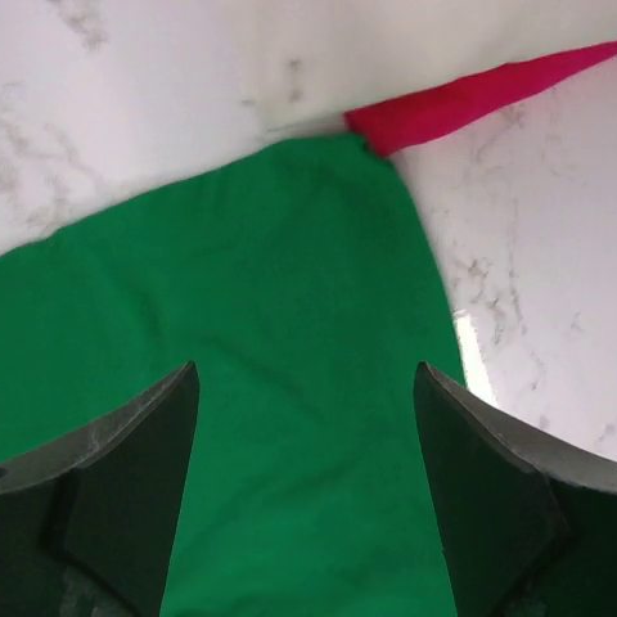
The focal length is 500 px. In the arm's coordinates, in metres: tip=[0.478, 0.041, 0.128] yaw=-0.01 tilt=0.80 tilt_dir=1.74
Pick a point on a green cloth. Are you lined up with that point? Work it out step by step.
Green cloth: pixel (278, 269)
Spot straight below the gripper: (345, 332)
Offset right in the image ≈ -0.035 m
Offset up in the image ≈ 0.033 m
Image right, in the arm's axes = (cos(yaw), sin(yaw)) = (cos(-0.01), sin(-0.01)) = (1.000, -0.010)
Image up, in the arm's axes = (-sin(yaw), cos(yaw)) = (0.010, 1.000)
Move = offset right * image right + offset up * image up = -0.035 * (1.000, -0.010) + 0.033 * (0.010, 1.000) = (-0.035, 0.033) m
Goal = tip + move = (0.478, 0.041) + (-0.035, 0.033) = (0.443, 0.074) m
Distance to move = sqrt((-0.035)^2 + 0.033^2) = 0.048 m
Lined up (within 0.02 m)? 0.048 >= 0.02, so no
